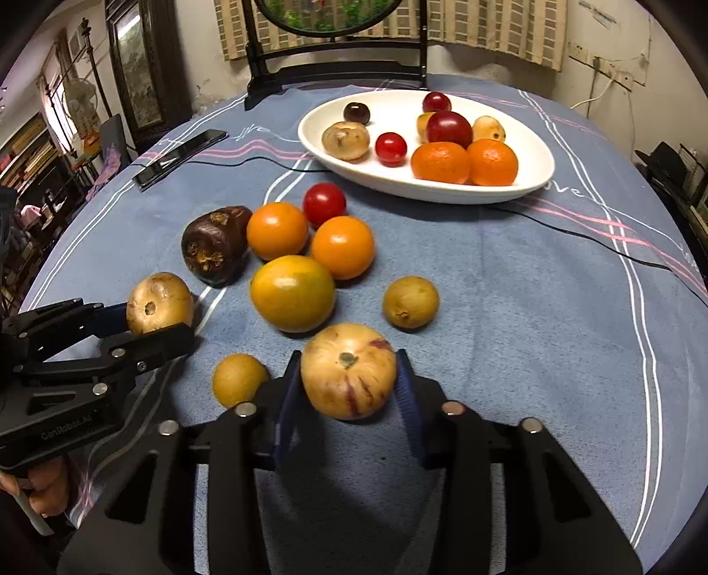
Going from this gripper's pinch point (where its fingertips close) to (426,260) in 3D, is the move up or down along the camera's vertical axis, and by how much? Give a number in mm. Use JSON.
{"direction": "up", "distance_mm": 53}

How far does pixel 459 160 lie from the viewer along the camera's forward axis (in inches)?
6.48

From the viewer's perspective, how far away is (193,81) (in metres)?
1.029

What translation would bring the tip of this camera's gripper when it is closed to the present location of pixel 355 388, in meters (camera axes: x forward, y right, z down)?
(-0.036, 0.001, -0.001)

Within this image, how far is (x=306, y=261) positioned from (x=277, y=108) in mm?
390

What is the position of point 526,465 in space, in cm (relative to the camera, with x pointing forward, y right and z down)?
(4.9, 4.6, 4.6)

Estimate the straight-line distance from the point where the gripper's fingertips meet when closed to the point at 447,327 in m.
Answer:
0.051

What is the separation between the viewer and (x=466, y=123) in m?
0.178

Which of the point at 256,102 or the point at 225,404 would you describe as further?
the point at 256,102

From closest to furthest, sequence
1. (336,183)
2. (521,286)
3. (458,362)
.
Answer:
(458,362) → (521,286) → (336,183)

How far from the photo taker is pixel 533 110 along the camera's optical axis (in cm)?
32.3

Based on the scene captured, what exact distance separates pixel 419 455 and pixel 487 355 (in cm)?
7.3

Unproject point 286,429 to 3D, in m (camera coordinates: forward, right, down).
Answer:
(0.077, -0.020, 0.045)

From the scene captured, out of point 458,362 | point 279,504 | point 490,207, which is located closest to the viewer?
point 279,504

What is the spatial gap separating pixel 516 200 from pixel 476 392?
0.162 meters

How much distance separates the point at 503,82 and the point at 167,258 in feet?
3.959

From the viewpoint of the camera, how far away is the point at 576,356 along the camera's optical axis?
111 mm

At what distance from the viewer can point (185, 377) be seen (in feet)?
0.415

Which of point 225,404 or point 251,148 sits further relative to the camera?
point 251,148

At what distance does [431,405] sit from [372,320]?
0.064 m

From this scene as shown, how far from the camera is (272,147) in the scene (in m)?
0.264

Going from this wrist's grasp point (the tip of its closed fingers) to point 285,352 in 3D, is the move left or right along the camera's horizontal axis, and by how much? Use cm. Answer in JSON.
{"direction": "left", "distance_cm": 3.4}

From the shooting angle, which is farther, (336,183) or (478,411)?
(336,183)

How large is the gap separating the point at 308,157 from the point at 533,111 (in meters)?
0.412

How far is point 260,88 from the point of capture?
0.439 m

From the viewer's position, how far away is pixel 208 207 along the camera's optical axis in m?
0.216

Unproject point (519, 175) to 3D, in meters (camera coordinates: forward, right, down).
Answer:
(0.202, 0.156, -0.105)
